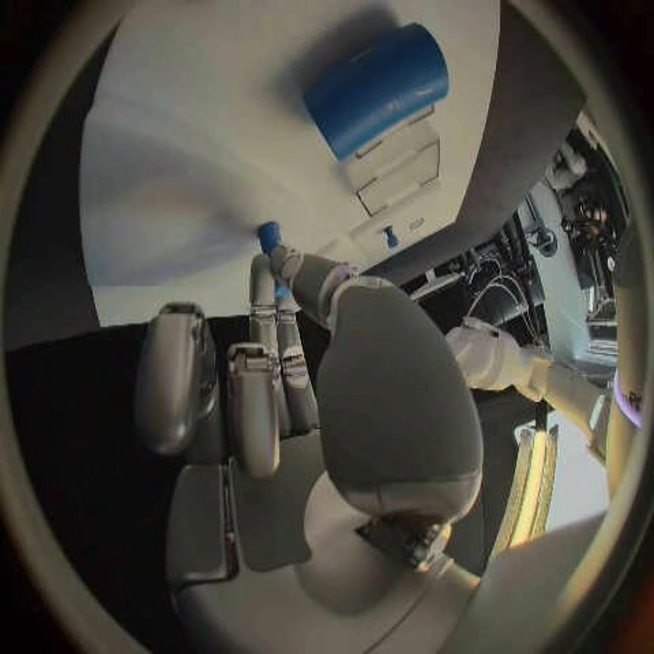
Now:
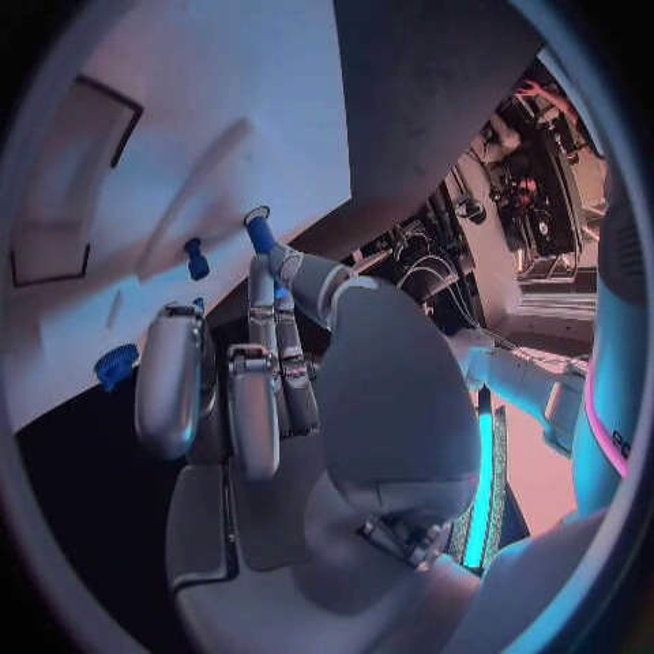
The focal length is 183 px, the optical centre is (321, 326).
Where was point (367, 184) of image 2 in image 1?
[465, 214]
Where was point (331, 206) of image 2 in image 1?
[443, 225]
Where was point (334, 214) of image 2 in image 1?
[442, 231]
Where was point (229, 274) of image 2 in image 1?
[375, 257]
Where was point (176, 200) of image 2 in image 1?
[398, 202]
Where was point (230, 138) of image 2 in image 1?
[431, 185]
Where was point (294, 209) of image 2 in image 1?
[429, 223]
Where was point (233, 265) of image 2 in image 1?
[383, 250]
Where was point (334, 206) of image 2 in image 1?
[444, 226]
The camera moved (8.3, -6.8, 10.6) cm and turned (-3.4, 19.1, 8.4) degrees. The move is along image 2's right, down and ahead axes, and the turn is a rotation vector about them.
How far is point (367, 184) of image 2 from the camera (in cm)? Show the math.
Match in image 1: (465, 214)
Lens distortion: too large to triangulate
Depth by eye ≈ 19.4 cm
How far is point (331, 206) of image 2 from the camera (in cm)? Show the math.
Match in image 1: (443, 225)
Lens distortion: too large to triangulate
Depth by eye ≈ 19.7 cm
